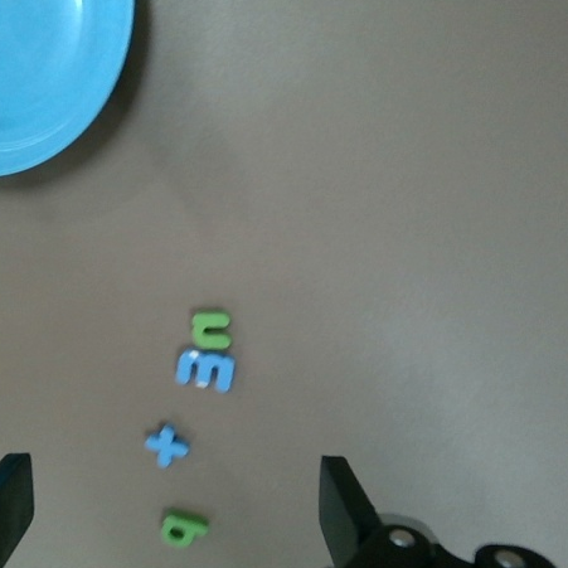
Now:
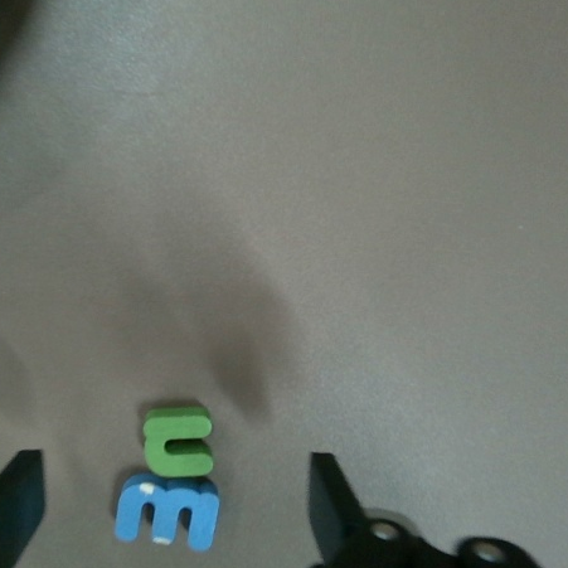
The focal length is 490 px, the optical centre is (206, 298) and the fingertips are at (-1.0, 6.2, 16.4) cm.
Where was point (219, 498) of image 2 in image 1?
[234, 361]
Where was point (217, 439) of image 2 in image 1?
[234, 328]
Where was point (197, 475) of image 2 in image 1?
[221, 348]
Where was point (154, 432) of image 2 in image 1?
[198, 323]
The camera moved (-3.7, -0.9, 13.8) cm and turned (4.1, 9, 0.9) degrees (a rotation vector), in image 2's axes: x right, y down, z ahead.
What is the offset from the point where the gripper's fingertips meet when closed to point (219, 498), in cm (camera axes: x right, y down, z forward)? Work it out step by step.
In image 1: (234, 361)
Lens distortion: small
Without the rotation = (234, 361) rotated by (-4.1, -9, -0.9) degrees = (158, 398)
Parallax in y = 398 − 498 = -100 px
Pixels from centre = 398 − 298 = 100 px
Depth = (focal length × move down − pixels from centre × move ahead) ÷ parallax = (490 × (-0.9) − 100 × 13.8) ÷ (-100) = (-441 − 1380) ÷ (-100) = -1821 ÷ (-100) = 18.2 cm
Right of the camera = (x − centre x) × depth ÷ focal length = (219 − 206) × 18.2 ÷ 490 = 0.5 cm
Down from the camera = (y − centre y) × depth ÷ focal length = (498 − 298) × 18.2 ÷ 490 = 7.4 cm
From the fingertips = (right, down, depth) − fingertips = (0.5, 7.4, 18.2) − (-1.0, 6.2, 16.4) = (1.5, 1.2, 1.8) cm
Is that point where the fingertips would close? no
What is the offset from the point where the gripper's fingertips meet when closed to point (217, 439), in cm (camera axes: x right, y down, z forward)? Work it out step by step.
In image 1: (234, 328)
Lens distortion: small
Without the rotation = (234, 328) rotated by (-4.1, -9, -0.9) degrees = (157, 364)
Parallax in y = 364 − 439 = -75 px
Pixels from centre = 364 − 298 = 66 px
Depth = (focal length × move down − pixels from centre × move ahead) ÷ parallax = (490 × (-0.9) − 66 × 13.8) ÷ (-75) = (-441 − 910.8) ÷ (-75) = -1351.8 ÷ (-75) = 18.0 cm
Right of the camera = (x − centre x) × depth ÷ focal length = (217 − 206) × 18.0 ÷ 490 = 0.4 cm
Down from the camera = (y − centre y) × depth ÷ focal length = (439 − 298) × 18.0 ÷ 490 = 5.2 cm
From the fingertips = (right, down, depth) − fingertips = (0.4, 5.2, 18.0) − (-1.0, 6.2, 16.4) = (1.4, -1.0, 1.6) cm
Is that point where the fingertips would close? no
